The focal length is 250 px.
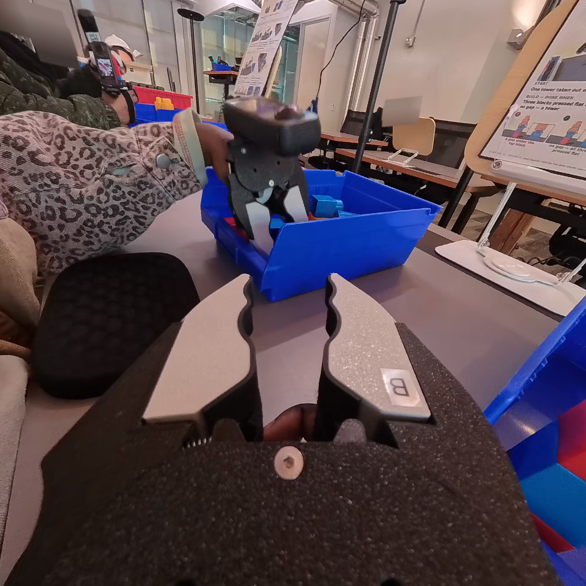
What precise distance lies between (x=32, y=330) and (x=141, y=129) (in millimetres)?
232

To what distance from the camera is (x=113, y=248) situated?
32.9 centimetres

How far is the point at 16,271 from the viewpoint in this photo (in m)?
0.209

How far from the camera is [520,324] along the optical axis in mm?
329

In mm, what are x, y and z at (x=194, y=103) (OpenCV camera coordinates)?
(-1892, -3646, 4741)

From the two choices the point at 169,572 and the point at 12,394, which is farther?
the point at 12,394

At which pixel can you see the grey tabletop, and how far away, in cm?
(428, 317), 31.3 cm

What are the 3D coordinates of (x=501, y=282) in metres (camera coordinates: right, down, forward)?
(0.349, -0.017, 0.410)

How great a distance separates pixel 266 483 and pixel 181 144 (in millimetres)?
331

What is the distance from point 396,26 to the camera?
430.4 cm

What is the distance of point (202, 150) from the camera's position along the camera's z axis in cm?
29.3

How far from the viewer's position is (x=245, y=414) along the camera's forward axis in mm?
76

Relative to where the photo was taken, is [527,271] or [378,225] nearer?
[378,225]

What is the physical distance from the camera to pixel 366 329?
0.296 feet

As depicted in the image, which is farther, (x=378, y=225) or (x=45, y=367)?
(x=378, y=225)

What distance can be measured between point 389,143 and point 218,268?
2964mm

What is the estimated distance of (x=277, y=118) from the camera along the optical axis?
0.624 ft

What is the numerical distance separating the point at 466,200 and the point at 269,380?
4765 mm
